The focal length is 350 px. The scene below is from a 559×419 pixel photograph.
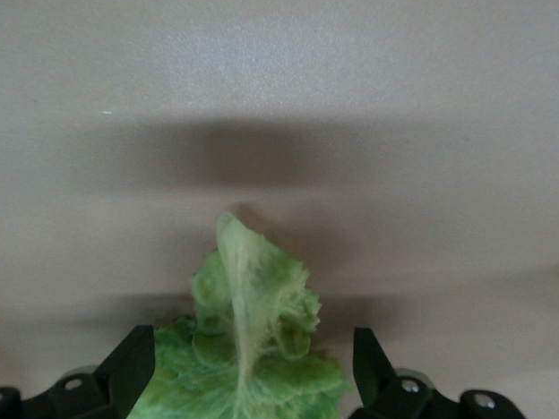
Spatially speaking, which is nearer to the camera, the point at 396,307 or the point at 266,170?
the point at 266,170

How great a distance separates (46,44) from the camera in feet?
0.46

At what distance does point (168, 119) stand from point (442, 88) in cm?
11.9

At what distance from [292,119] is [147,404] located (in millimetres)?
149

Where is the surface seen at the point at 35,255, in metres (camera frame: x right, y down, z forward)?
(-0.115, 0.022, 0.162)

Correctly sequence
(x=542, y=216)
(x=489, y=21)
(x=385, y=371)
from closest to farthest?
1. (x=385, y=371)
2. (x=489, y=21)
3. (x=542, y=216)

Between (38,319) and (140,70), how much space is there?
13.2 cm

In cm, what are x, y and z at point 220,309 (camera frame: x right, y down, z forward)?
(-2.7, 4.6, 16.0)

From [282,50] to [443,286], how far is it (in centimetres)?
13.6

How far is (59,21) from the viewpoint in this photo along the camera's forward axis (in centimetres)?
13.7

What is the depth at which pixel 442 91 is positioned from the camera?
14.9 cm

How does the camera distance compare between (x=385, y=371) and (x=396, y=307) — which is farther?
(x=396, y=307)

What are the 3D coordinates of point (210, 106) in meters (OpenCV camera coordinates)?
(-0.029, -0.044, 0.148)

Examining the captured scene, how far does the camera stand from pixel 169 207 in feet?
0.52

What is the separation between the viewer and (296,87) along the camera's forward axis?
147 millimetres

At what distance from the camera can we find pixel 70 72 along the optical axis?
0.14 meters

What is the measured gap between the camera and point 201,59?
143 mm

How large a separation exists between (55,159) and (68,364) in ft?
0.35

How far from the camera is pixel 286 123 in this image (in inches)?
5.93

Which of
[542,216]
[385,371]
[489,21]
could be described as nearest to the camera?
[385,371]

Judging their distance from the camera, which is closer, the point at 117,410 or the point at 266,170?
the point at 117,410

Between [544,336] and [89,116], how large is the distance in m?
0.25

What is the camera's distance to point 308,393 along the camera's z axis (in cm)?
16.6
